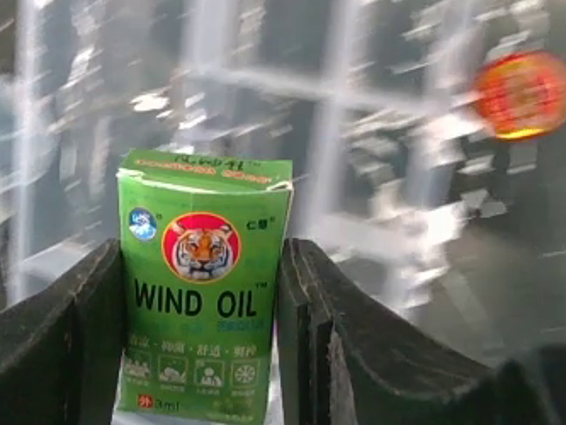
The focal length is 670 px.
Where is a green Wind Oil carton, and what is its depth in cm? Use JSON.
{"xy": [201, 216], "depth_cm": 12.6}
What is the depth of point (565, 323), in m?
0.212
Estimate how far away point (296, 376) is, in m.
0.111
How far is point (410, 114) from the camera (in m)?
0.219
